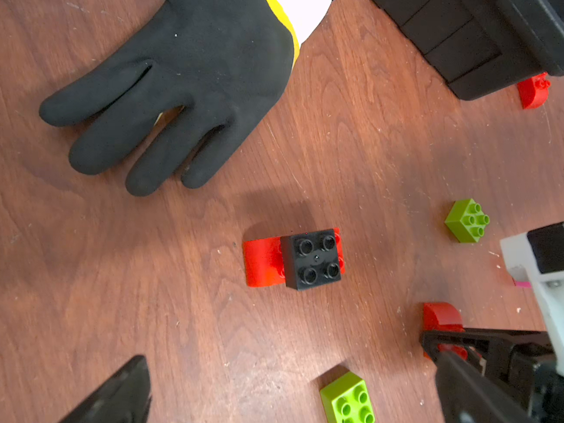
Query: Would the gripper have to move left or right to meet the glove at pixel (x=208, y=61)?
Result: left
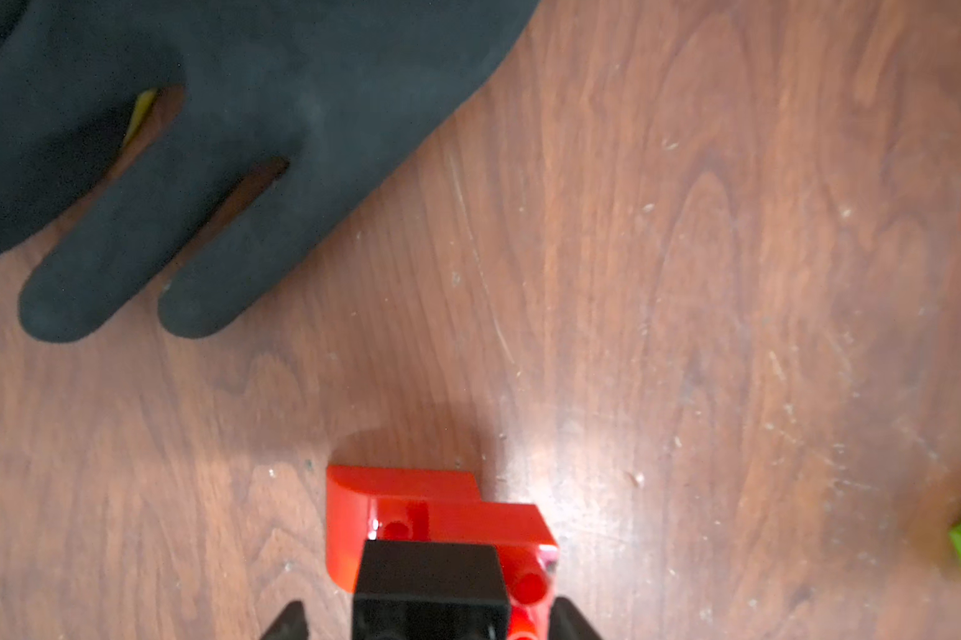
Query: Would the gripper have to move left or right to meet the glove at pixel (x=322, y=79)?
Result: left
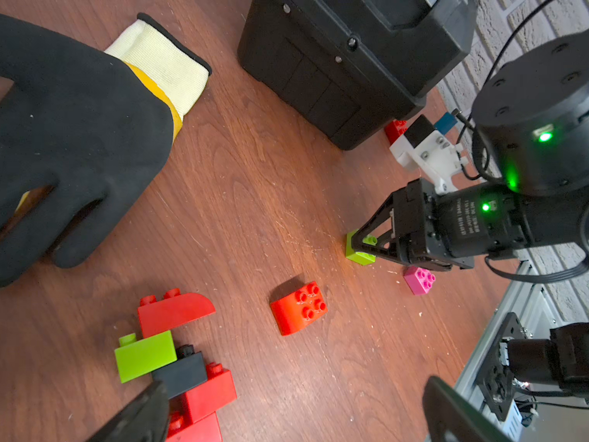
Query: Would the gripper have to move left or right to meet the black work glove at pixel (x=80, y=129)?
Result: left
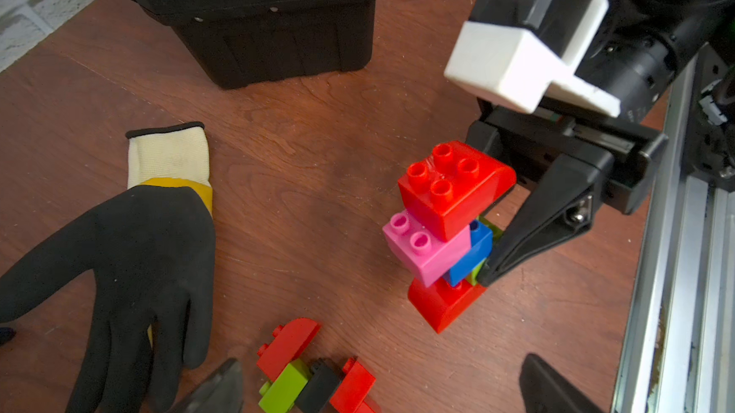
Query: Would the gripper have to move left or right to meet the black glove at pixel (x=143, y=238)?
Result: left
